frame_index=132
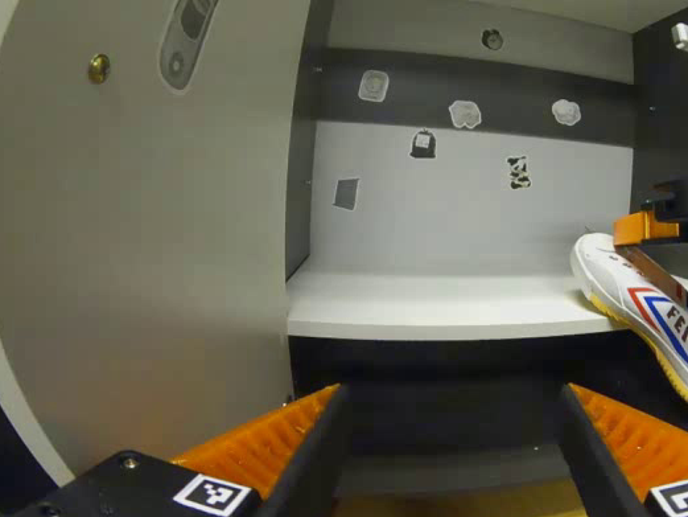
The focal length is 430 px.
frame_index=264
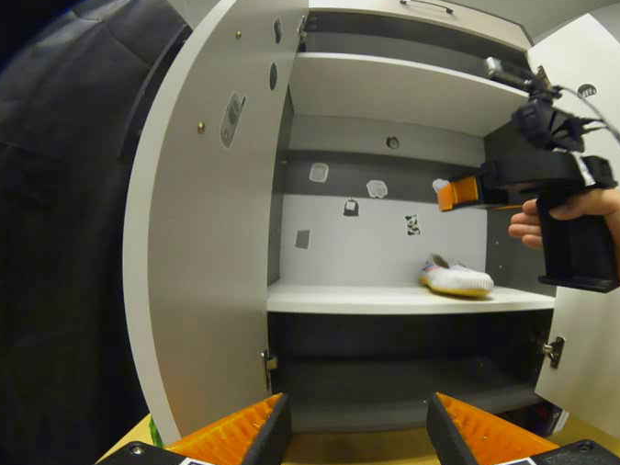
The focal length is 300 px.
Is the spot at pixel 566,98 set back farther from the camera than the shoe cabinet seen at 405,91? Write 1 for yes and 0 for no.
0
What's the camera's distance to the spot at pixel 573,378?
About 248 millimeters
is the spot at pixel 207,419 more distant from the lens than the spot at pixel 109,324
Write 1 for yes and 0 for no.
0
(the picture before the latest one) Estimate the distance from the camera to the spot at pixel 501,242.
About 577 millimeters
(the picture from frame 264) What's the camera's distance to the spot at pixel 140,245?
About 112 millimeters
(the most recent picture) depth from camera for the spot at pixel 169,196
About 131 millimeters
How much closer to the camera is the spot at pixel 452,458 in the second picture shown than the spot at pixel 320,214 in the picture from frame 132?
516 millimeters
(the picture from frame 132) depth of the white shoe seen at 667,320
About 249 millimeters
